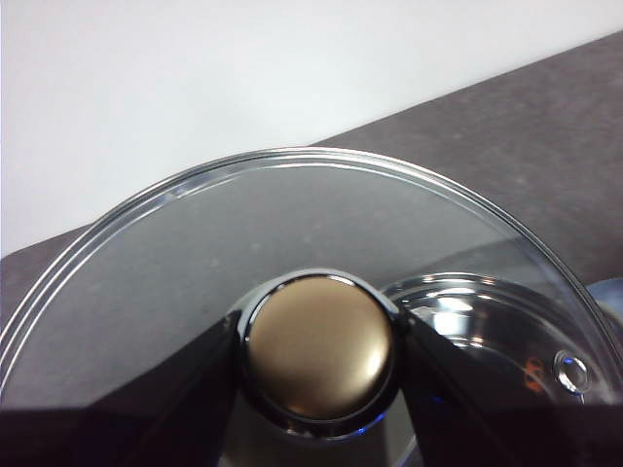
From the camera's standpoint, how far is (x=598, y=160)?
0.683m

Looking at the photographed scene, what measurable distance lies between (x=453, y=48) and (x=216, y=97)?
0.411 m

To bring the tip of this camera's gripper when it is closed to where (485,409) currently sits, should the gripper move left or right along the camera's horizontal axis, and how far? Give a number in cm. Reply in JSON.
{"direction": "right", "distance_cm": 2.9}

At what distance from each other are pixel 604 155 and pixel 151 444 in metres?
0.790

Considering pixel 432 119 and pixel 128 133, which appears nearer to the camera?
pixel 128 133

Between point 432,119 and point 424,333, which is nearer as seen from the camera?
point 424,333

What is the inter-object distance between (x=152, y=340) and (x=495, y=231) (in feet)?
0.478

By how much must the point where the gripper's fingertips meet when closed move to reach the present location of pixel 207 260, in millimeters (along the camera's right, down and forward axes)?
(-45, -16, 46)

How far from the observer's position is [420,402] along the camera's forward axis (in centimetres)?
10.3

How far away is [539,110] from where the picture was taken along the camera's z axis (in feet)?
2.616

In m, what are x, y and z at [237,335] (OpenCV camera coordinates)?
(-0.021, 0.026, 0.114)

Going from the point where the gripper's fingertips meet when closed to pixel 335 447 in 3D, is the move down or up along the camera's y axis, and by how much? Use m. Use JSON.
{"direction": "down", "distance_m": 0.031}

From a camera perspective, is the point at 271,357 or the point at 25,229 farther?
the point at 25,229

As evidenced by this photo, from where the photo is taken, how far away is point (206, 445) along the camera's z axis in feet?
0.315

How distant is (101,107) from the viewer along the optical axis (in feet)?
2.088

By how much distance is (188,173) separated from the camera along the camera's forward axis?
18.0 centimetres

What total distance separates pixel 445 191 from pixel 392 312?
85 mm

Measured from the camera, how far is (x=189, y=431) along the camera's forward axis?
8.7cm

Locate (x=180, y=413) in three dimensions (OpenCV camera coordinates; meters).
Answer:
(-0.026, 0.033, 0.082)

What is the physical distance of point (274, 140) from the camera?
2.558 feet

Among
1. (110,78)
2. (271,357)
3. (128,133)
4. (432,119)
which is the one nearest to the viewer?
(271,357)

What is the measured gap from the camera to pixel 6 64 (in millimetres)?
558

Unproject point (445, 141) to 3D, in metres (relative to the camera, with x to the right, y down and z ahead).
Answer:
(0.223, -0.164, 0.783)

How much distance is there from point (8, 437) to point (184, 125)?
699 mm

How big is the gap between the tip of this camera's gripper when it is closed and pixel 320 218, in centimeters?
6.2

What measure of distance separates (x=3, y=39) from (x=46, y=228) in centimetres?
31.2

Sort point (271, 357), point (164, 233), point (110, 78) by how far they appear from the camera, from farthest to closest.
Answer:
point (110, 78)
point (164, 233)
point (271, 357)
